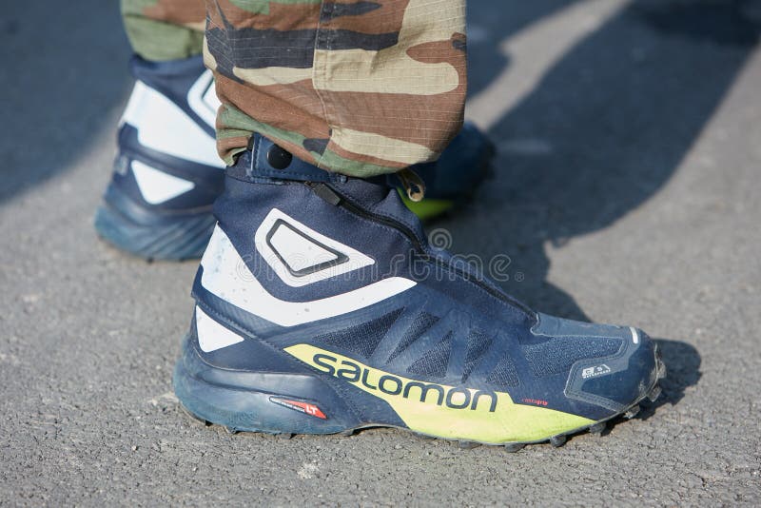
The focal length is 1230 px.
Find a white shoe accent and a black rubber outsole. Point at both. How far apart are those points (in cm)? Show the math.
White shoe accent: at (271, 306), depth ≈ 75.8 cm
Black rubber outsole: at (507, 447), depth ≈ 75.8 cm
Offset in the image plane ≈ 16.9 cm
Depth offset = 75.8 - 75.8 = 0.0 cm
Distance = sqrt(offset in the image plane^2 + depth offset^2) = sqrt(16.9^2 + 0.0^2) = 16.9 cm
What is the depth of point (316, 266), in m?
0.753
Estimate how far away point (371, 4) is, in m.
0.694
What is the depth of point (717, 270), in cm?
97.9
